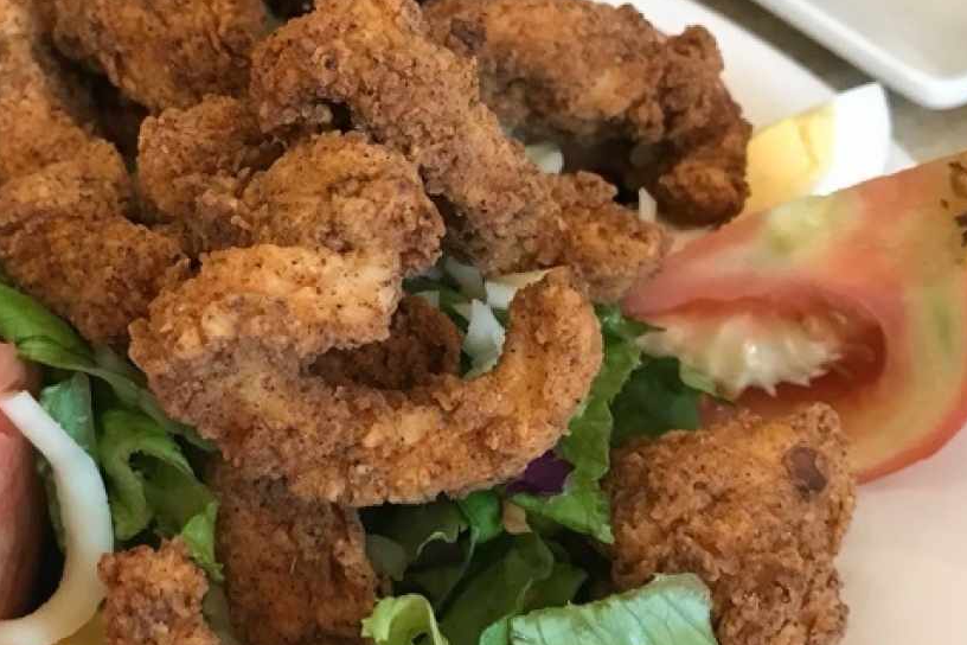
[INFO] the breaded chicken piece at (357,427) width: 3.7 cm
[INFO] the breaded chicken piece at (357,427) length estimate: 6.8 cm
